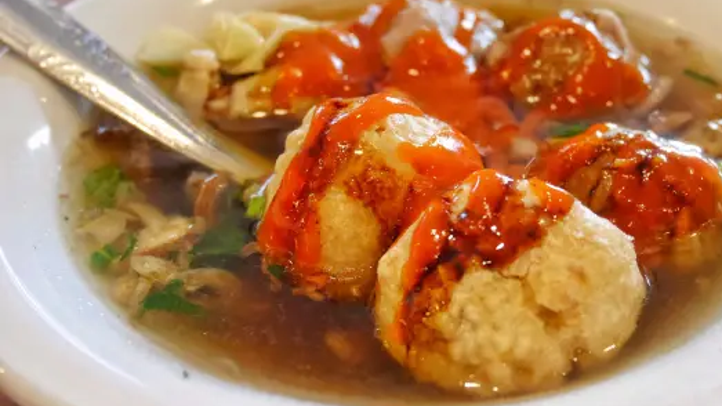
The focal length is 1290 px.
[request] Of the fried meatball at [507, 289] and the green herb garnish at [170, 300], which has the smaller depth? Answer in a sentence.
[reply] The closer one is the fried meatball.
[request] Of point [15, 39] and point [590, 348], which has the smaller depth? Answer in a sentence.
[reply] The closer one is point [590, 348].
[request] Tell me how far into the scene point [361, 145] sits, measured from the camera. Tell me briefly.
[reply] Roughly 26.6 centimeters.
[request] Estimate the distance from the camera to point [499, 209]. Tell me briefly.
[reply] 24.5 centimeters from the camera.
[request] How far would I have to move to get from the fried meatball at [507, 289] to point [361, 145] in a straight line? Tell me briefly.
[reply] 4.7 centimeters or so.
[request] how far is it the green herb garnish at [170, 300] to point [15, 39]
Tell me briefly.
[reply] Roughly 7.8 centimeters.
